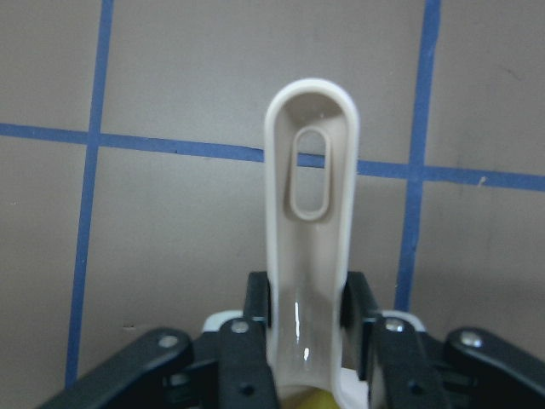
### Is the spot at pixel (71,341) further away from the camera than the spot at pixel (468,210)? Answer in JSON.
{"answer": true}

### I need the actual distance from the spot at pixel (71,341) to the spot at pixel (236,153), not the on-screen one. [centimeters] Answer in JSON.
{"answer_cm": 19}

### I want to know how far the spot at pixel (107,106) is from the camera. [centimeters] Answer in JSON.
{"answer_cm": 30}

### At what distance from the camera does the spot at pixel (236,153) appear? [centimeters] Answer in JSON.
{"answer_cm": 28}

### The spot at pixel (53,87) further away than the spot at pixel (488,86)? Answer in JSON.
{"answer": true}

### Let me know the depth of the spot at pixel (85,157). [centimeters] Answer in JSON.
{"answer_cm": 30}

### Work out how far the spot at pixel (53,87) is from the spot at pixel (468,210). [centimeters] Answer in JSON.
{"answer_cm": 32}

